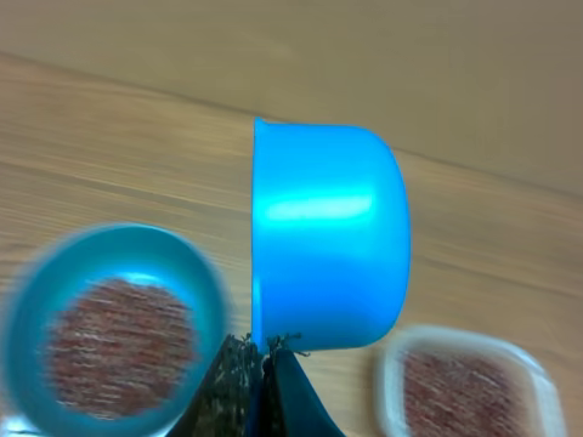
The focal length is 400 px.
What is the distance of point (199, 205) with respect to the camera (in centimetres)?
46.3

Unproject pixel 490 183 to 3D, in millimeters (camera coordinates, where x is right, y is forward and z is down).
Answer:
(287, 589, -50)

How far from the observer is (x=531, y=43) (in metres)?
0.429

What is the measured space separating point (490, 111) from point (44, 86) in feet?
1.892

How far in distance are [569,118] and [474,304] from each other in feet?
0.857

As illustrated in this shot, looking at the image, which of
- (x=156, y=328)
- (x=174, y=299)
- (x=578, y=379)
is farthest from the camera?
(x=578, y=379)

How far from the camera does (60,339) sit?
0.313m

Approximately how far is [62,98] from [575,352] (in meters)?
0.707

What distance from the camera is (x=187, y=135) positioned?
50.8 centimetres

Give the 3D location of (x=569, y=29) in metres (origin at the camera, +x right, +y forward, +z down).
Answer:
(0.281, 0.414, -0.192)

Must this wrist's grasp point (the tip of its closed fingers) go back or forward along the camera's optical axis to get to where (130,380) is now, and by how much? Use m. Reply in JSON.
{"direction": "forward", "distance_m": 0.212}

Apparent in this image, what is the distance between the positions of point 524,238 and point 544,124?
15.1 centimetres

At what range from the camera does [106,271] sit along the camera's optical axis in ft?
1.157

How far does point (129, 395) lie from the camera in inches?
11.96

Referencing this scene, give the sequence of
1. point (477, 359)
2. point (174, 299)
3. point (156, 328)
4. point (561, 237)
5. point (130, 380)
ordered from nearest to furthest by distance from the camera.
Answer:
point (130, 380) < point (156, 328) < point (174, 299) < point (477, 359) < point (561, 237)

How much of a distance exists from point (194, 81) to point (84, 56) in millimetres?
147

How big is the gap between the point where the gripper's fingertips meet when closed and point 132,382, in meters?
0.263

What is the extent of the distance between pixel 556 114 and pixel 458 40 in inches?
6.97

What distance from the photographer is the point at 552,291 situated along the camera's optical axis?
0.520m

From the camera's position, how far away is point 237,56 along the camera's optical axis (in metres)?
0.477

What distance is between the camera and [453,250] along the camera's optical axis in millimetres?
516

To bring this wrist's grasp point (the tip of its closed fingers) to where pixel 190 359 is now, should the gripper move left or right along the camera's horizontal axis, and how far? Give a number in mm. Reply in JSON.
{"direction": "left", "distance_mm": 82}

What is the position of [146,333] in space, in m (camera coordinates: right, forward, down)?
(-0.124, 0.327, 0.098)

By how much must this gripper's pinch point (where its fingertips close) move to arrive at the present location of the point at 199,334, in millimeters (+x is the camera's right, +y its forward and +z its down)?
(-77, 256, 70)

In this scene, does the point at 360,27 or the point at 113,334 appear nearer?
the point at 113,334

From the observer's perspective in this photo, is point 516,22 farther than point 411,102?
No
